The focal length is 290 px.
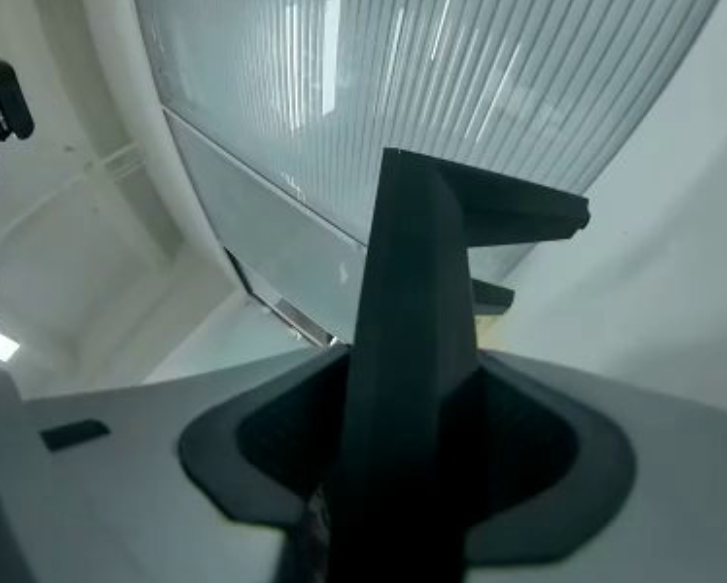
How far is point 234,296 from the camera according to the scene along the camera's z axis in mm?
2673

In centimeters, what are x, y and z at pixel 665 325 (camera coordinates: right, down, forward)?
(22.4, 4.2, 16.2)

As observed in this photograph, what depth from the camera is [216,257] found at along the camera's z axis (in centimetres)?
229.3

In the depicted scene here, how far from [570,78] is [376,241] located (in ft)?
1.32

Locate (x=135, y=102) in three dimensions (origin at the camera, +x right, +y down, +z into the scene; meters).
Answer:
(-1.366, -0.975, 1.256)

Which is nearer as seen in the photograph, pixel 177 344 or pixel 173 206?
pixel 173 206

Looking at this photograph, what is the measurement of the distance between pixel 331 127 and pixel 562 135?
1.585ft

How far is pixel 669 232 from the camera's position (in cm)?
17.6

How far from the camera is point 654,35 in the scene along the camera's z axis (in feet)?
0.52

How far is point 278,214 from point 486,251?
2.456 ft

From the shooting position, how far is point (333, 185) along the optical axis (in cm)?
74.2

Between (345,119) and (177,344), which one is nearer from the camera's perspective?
(345,119)

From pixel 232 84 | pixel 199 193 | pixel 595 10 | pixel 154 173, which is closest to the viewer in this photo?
pixel 595 10

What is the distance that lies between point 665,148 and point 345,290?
105.6 centimetres

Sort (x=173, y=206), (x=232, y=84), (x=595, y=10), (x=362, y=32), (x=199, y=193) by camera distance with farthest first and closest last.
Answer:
(x=173, y=206) > (x=199, y=193) > (x=232, y=84) > (x=362, y=32) > (x=595, y=10)

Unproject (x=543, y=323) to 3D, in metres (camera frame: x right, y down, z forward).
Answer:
(0.233, 0.052, 0.354)

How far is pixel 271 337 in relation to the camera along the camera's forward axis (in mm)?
2503

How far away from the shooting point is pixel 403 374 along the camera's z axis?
0.10m

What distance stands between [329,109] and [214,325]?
2.50m

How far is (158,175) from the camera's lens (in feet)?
6.43

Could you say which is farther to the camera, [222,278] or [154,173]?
[222,278]

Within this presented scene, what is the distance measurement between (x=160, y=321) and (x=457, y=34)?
319.0cm

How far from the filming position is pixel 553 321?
33.4 centimetres
